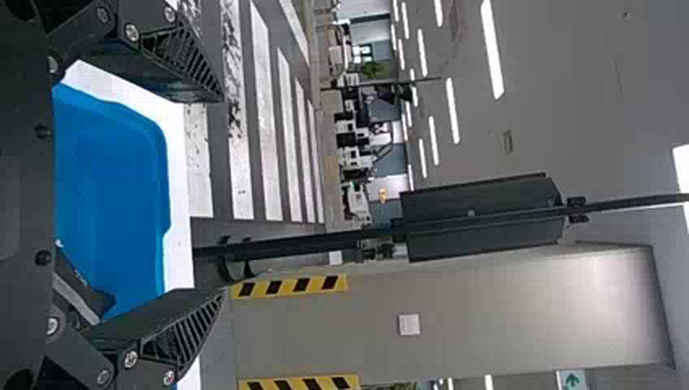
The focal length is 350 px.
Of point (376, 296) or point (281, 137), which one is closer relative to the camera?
point (376, 296)

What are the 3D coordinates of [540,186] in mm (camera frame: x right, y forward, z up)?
(882, 1628, 34)

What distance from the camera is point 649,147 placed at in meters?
2.115

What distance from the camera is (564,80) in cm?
293.6

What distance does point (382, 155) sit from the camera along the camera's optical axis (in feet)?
24.668

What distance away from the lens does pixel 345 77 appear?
7036 millimetres

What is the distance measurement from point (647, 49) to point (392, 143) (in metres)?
5.510

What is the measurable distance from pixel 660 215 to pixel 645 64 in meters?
0.901

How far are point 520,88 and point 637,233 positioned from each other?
2.038 metres

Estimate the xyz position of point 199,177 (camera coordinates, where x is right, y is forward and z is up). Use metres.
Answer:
(-0.922, 2.150, 0.094)

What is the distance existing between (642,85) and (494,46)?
2417mm

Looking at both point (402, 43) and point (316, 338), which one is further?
point (402, 43)

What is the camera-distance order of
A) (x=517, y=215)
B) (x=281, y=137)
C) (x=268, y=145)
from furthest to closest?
1. (x=281, y=137)
2. (x=268, y=145)
3. (x=517, y=215)

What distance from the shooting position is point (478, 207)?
63.26 inches

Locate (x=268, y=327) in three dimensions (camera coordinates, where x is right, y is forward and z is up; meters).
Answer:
(-0.538, 2.334, -0.890)

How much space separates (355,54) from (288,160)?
145.05 inches

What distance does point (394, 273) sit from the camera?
7.513 ft

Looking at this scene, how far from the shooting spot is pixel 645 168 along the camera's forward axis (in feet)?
7.060

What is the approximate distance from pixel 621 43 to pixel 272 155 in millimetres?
3021

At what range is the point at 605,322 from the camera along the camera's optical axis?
2.132 meters

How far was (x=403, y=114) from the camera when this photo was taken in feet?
24.036

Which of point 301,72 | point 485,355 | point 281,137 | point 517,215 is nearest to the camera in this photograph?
point 517,215
